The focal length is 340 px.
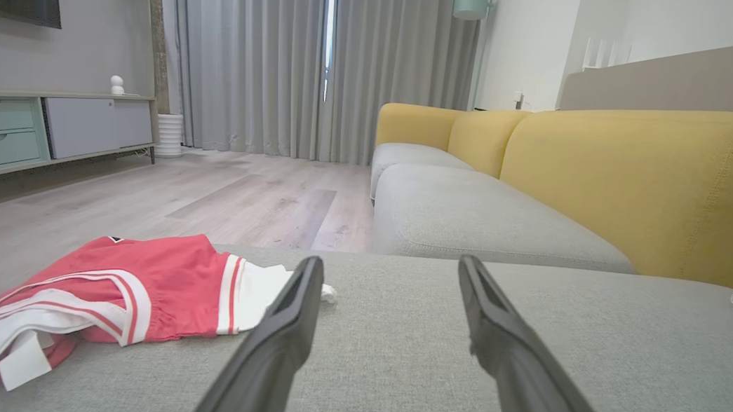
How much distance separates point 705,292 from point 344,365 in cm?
58.3

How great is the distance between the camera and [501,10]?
2.927 m

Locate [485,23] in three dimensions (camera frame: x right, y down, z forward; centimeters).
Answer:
(114.6, -176.2, 338.3)

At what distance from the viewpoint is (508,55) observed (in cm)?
265.8

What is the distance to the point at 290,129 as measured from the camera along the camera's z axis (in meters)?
3.796

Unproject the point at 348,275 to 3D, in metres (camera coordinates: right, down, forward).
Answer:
(-0.022, 0.086, 0.424)

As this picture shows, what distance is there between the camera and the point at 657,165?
2.454ft

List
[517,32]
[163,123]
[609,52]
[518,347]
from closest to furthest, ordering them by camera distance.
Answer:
1. [518,347]
2. [609,52]
3. [517,32]
4. [163,123]

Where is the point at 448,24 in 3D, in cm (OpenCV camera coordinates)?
(82.2, -181.2, 352.6)

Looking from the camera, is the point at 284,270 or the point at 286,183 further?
the point at 286,183

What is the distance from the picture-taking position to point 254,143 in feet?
12.594

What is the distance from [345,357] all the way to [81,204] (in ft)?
6.627

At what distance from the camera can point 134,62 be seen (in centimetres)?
298.1

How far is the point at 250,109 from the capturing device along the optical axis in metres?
3.754

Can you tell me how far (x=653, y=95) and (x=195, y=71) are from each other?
3.830 meters

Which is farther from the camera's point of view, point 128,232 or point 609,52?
point 609,52

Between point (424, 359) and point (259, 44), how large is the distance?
391.3 centimetres

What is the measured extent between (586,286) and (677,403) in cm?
21.6

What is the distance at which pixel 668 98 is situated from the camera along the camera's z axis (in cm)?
110.9

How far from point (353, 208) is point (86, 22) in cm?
225.4

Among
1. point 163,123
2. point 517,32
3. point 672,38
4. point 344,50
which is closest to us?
point 672,38

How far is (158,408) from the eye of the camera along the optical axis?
0.721 ft
